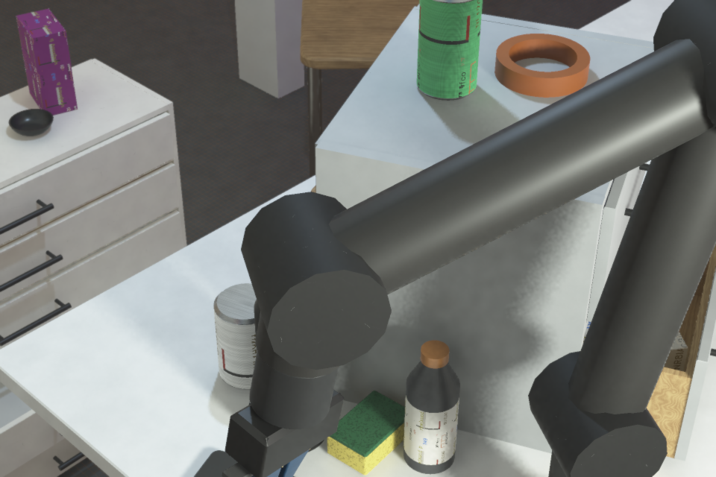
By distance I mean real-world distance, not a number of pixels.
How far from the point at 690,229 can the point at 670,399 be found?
383 millimetres

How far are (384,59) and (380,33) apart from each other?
1532 millimetres

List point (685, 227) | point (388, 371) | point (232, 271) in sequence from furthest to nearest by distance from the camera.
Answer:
point (232, 271) → point (388, 371) → point (685, 227)

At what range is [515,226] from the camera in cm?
94.8

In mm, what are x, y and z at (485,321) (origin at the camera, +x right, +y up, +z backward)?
(136, -89, -1320)

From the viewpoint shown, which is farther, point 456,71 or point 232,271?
point 232,271

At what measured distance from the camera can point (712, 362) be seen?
1.521 metres

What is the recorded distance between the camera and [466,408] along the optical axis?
1403 millimetres

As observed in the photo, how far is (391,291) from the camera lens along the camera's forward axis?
954mm

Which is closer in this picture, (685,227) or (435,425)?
(685,227)

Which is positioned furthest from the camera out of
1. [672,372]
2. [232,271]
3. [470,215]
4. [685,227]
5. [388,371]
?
[232,271]

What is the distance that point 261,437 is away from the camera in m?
1.001

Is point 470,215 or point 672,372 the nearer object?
point 470,215

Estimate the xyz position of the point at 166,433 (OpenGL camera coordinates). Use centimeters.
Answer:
(-22.0, -22.4, -142.0)

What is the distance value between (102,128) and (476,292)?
3.989ft

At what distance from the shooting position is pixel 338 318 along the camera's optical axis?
92.3 centimetres

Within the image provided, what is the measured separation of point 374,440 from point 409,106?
368mm

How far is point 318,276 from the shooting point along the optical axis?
2.932 feet

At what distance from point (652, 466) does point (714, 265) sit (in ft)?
1.291

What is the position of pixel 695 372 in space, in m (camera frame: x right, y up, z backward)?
(0.352, -0.140, -1.291)

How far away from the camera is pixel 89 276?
7.941ft

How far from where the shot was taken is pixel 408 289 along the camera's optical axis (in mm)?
1331

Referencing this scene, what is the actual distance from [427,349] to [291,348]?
1.290 ft
